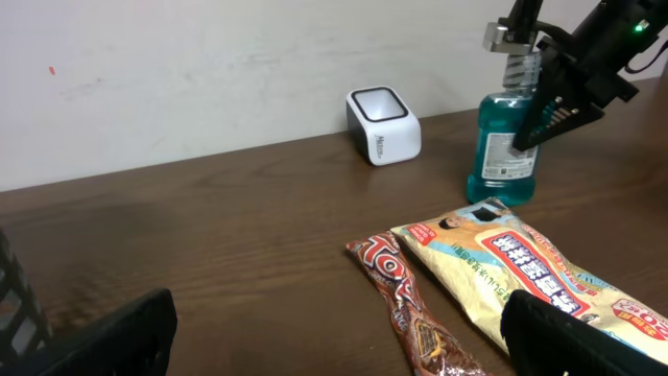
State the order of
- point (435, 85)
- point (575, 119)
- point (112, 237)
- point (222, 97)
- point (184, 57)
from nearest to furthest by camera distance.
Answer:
1. point (575, 119)
2. point (112, 237)
3. point (184, 57)
4. point (222, 97)
5. point (435, 85)

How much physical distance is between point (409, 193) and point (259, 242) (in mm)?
203

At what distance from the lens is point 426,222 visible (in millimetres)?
335

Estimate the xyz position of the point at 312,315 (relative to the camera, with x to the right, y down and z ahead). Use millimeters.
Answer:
(-21, 111, 295)

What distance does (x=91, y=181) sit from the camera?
53.4cm

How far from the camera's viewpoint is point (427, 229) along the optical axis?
0.323 metres

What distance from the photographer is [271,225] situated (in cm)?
41.1

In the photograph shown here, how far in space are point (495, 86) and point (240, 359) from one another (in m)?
0.686

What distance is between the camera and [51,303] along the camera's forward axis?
32.3 centimetres

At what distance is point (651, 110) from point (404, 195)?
0.582 meters

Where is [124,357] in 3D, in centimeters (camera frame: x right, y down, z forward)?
(-4.7, 3.8, 7.5)

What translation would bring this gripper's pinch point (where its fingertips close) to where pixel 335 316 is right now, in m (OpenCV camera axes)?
(0.000, 0.077, 0.197)

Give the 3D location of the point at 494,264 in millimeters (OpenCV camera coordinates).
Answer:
(129, 62, 276)

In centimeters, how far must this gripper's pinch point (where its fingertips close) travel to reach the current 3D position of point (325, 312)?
21.6

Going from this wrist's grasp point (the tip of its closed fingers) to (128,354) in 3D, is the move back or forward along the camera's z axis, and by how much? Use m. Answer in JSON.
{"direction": "back", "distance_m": 0.019}

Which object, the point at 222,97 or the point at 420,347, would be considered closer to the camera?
the point at 420,347

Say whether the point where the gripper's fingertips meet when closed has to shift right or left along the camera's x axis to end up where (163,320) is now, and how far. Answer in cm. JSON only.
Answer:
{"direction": "left", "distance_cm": 4.5}

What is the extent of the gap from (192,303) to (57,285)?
154 mm

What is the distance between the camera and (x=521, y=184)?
0.398m

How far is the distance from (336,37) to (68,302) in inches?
19.88

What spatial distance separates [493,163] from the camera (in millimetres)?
389

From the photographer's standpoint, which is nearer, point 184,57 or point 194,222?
point 194,222

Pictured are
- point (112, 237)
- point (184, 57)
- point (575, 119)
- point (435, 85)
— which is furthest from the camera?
point (435, 85)

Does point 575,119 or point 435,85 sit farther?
point 435,85

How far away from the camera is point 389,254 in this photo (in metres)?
0.311

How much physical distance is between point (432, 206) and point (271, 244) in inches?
7.91

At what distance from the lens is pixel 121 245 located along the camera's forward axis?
1.285 ft
